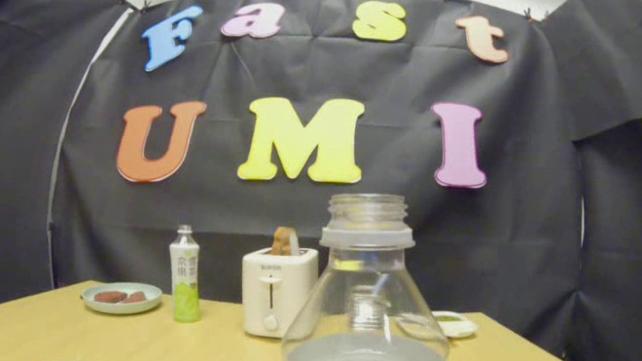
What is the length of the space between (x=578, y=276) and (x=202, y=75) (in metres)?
1.432

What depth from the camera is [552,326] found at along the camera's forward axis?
2.203 feet

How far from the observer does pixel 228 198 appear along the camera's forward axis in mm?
838

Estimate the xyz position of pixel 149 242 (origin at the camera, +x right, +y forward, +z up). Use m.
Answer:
(-0.512, 0.806, -0.176)

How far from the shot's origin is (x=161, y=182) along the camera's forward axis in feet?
2.799

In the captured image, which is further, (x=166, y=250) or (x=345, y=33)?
(x=345, y=33)

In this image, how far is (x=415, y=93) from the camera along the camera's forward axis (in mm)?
908

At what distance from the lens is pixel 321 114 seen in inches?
35.47

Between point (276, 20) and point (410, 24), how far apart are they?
472mm

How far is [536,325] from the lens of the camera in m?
0.683

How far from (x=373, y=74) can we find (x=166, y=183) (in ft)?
2.356

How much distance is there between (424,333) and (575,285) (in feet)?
3.313

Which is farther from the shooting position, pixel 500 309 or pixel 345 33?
pixel 345 33

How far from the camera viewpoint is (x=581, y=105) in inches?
30.08

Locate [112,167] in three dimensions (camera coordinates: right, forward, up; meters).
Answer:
(-0.692, 0.868, 0.093)

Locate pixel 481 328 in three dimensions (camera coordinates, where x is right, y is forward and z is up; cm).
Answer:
(34.0, 52.9, -34.9)

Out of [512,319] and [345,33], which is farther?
[345,33]

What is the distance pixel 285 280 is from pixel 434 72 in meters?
0.850

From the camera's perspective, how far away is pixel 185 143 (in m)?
0.883

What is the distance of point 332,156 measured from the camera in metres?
0.865

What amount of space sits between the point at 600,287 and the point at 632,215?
0.903ft
